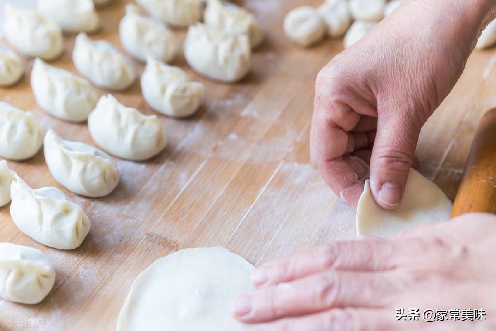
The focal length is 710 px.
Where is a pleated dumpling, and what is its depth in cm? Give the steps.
Location: (48, 216)
Endpoints: (10, 192), (84, 238)
Size in the image = sqrt((84 - 10)^2 + (238 - 192)^2) = 87 px
Physical size: about 5.8 cm
Distance = focal length * physical size / size in the image = 710 * 5.8 / 87 = 47.3 cm
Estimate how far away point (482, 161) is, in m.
0.480
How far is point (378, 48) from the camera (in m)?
0.456
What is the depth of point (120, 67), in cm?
57.4
